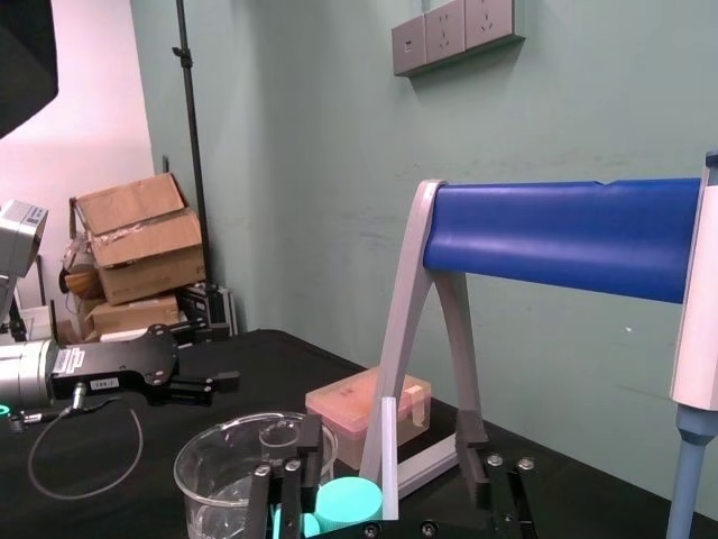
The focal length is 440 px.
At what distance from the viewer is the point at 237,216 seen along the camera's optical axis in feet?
5.379

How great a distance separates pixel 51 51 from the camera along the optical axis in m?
1.071

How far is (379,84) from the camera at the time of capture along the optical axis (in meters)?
0.940

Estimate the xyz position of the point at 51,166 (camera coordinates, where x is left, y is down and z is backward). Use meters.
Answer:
(1.543, -0.543, -2.161)

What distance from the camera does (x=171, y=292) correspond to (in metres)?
1.810

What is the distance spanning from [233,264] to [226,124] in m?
0.527

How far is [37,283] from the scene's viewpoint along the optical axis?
220.1cm

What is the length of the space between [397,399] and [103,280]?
163.3cm

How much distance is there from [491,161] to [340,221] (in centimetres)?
47.2

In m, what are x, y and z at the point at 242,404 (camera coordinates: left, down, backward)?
(0.157, 0.167, -0.573)

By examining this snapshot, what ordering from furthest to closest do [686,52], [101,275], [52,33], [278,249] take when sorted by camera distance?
[101,275]
[278,249]
[52,33]
[686,52]

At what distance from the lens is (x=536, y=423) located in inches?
30.35

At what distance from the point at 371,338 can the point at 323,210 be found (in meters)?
0.364

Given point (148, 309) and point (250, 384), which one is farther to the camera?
point (148, 309)

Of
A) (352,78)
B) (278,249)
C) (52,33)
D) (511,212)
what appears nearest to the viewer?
(511,212)

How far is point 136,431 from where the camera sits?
0.515 meters

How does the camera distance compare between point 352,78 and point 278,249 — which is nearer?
point 352,78

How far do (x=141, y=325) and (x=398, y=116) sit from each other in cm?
127.5

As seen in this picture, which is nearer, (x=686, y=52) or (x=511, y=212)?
(x=511, y=212)

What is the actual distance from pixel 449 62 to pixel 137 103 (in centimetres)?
213.6

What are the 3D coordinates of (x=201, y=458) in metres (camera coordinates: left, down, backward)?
(0.102, 0.115, -0.276)

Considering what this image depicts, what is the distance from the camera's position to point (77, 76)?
85.33 inches

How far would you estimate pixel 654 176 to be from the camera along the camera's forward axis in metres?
0.570
